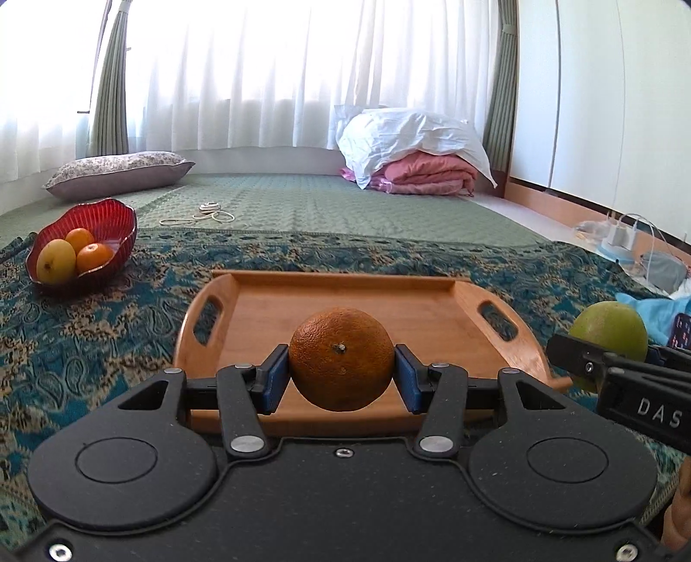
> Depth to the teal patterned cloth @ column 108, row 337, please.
It's roughly 11.2 inches from the lens.
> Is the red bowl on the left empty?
No, there is fruit in it.
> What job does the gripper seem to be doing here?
Picking up and moving fruit
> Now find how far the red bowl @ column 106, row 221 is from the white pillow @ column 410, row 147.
49.3 inches or so.
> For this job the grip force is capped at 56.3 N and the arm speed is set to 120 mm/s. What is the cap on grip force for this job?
56.3 N
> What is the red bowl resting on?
A teal patterned cloth
